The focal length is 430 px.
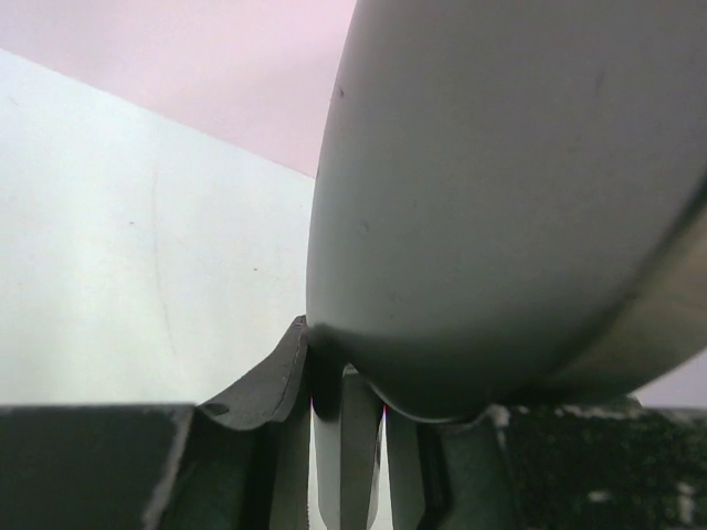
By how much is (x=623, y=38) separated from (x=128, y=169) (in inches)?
21.43

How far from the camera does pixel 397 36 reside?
0.088 m

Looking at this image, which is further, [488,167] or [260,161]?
[260,161]

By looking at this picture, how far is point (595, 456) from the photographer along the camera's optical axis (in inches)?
1.39

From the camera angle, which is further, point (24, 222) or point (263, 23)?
point (263, 23)

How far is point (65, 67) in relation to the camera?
0.498 m

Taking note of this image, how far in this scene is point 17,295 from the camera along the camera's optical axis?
1.132 ft

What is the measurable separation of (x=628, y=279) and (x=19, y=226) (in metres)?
0.467

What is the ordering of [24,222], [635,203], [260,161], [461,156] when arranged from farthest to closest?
[260,161], [24,222], [461,156], [635,203]

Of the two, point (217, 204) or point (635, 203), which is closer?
point (635, 203)

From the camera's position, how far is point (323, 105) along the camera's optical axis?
24.62 inches

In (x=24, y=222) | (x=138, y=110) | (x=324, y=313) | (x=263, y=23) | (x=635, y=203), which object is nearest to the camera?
(x=635, y=203)

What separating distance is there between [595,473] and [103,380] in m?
0.399

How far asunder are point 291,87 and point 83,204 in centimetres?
30.4

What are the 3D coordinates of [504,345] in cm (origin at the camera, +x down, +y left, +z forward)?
(1.1, -2.1, 6.1)

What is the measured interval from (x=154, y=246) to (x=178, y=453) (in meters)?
0.475

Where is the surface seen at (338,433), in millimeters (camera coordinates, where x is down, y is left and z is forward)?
(39, 4, 102)

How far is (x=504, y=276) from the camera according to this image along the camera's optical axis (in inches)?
2.40

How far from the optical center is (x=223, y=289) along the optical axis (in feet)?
1.612

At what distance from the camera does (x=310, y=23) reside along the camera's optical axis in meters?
0.522

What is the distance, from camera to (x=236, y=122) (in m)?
0.614

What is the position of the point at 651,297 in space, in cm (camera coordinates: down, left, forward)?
(0.3, -3.2, 4.7)

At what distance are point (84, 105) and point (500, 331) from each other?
596 mm
